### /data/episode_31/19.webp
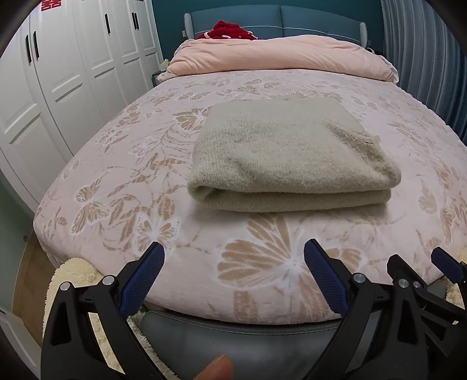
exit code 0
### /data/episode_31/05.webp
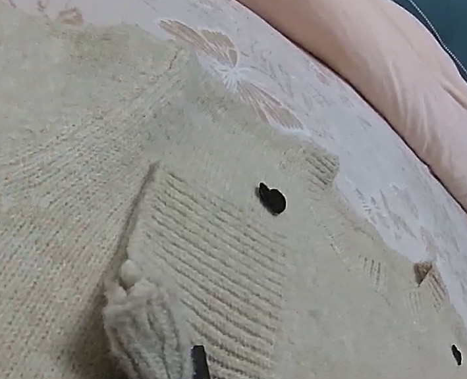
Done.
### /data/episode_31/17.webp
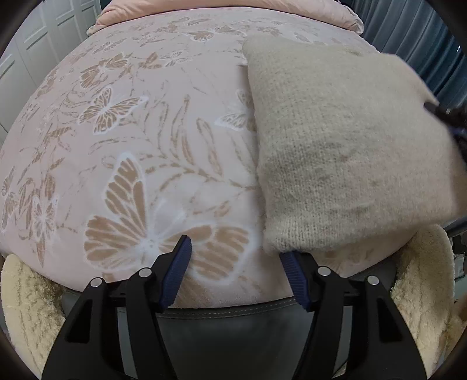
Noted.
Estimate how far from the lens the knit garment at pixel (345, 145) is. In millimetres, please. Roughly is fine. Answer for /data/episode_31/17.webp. 96 mm
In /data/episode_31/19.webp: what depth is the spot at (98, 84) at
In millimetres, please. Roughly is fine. 880 mm
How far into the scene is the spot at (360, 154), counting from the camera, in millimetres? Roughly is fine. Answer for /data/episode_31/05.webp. 447 mm
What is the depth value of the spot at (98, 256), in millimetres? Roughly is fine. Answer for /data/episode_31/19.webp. 172 mm
